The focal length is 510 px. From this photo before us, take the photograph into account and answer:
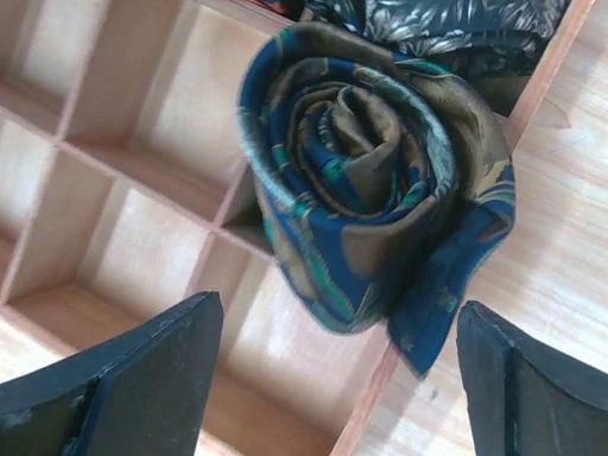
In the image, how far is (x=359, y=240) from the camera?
0.456ft

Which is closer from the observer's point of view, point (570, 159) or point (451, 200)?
point (451, 200)

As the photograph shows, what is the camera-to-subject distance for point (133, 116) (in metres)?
0.261

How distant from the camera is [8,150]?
0.296 m

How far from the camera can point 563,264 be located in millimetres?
209

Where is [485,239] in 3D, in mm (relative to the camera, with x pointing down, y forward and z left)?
(3, 144, -53)

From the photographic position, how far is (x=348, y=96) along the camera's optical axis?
6.41 inches

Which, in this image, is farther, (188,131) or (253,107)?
(188,131)

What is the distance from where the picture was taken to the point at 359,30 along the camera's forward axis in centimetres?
16.5

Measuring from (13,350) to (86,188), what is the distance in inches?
4.93

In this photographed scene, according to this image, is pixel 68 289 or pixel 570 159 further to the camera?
pixel 68 289

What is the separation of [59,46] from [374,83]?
0.194 metres

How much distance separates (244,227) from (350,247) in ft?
0.268

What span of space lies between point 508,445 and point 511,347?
0.019 m

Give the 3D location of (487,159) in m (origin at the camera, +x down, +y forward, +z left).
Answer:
(-0.021, 0.150, -0.056)

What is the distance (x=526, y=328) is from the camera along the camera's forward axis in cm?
21.6

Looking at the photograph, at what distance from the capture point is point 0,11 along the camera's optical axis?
0.271m

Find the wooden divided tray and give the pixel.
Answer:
(356,401)
